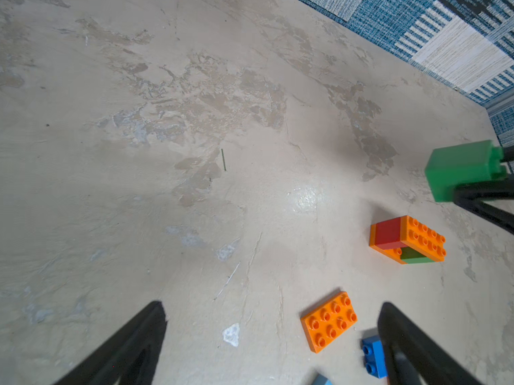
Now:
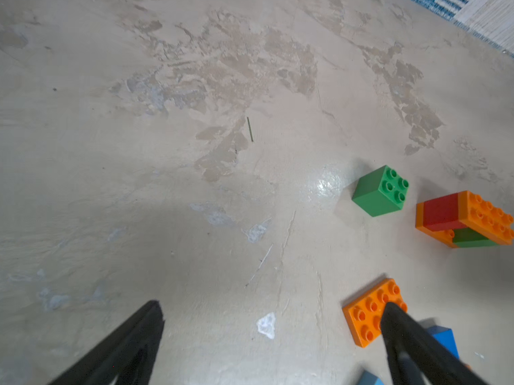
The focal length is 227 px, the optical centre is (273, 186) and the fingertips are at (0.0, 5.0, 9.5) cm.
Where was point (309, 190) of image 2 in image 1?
[275, 214]
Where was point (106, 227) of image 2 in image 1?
[89, 248]
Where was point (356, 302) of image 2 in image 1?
[312, 313]
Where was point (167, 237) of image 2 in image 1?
[144, 257]
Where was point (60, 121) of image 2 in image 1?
[51, 154]
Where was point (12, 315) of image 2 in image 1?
[0, 328]
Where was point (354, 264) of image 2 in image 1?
[312, 279]
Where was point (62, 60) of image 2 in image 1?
[55, 99]
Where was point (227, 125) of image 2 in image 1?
[203, 156]
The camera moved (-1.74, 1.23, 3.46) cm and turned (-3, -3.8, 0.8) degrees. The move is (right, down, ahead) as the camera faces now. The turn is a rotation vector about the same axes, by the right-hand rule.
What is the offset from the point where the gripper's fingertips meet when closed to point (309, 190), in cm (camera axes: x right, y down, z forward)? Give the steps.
Same point in image 1: (275, 214)
Lens distortion: small
Corrected for the turn = (275, 214) rotated by (3, 3.8, -0.8) degrees = (290, 202)
Shift in x = 290 - 309 = -19 px
Pixels from centre = 290 - 273 = 17 px
Depth = (focal length · move right - pixels from centre · move ahead) / shift = (227 · (-1.74) - 17 · 3.46) / (-19) = (-394.98 - 58.82) / (-19) = -453.8 / (-19) = 23.9 cm
Right of the camera = (x - centre x) · depth / focal length = (309 - 273) · 23.9 / 227 = 3.8 cm
Down from the camera = (y - centre y) · depth / focal length = (190 - 186) · 23.9 / 227 = 0.4 cm
Offset = (right, down, depth) - fingertips = (3.8, 0.4, 23.9) - (0.0, 5.0, 9.5) = (3.8, -4.6, 14.4) cm
Between the fingers? no
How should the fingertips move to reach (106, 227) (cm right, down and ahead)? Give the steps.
Same point in image 1: (89, 248)
Lens distortion: small, but non-square pixels can throw off triangulation
Depth by eye ≈ 16.4 cm
Right of the camera ≈ -12.1 cm
Down from the camera ≈ 2.8 cm
Offset = (right, down, depth) - fingertips = (-12.1, 2.8, 16.4) - (0.0, 5.0, 9.5) = (-12.1, -2.2, 6.9) cm
Between the fingers? no
